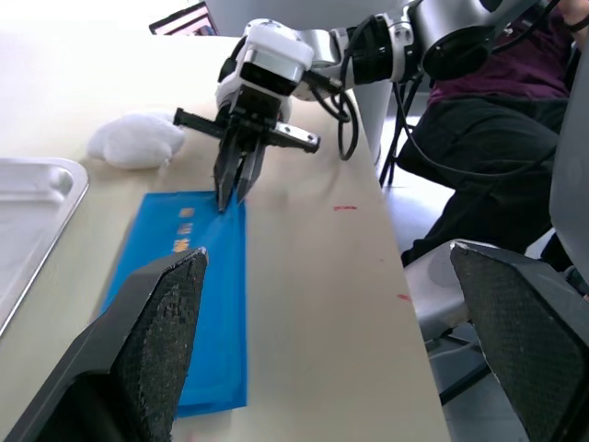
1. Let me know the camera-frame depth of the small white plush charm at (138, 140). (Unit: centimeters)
32.7 cm
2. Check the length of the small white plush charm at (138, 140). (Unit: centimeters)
9.3 cm
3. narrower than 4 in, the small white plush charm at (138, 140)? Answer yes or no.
yes
